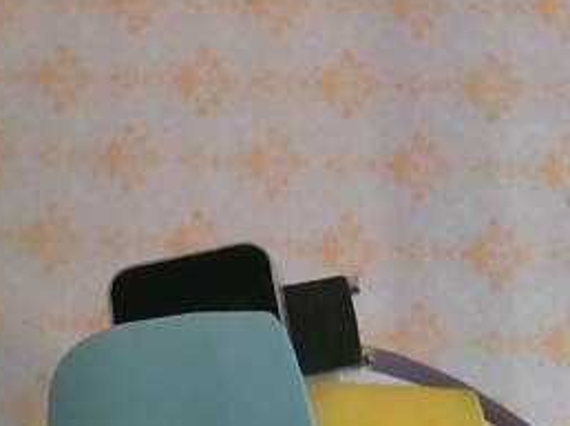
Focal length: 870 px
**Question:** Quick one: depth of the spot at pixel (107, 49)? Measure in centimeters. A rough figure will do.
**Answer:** Estimated at 75cm.

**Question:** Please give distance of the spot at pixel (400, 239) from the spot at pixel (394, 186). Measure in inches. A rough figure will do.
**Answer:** Somewhere around 2in.

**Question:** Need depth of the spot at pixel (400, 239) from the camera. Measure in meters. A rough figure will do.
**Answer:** Close to 0.74m.

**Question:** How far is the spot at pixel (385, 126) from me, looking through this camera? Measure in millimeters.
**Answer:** 754mm or so.

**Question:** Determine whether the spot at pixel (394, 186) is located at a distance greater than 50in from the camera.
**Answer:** No

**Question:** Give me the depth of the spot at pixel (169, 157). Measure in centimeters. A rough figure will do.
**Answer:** Its depth is about 74cm.

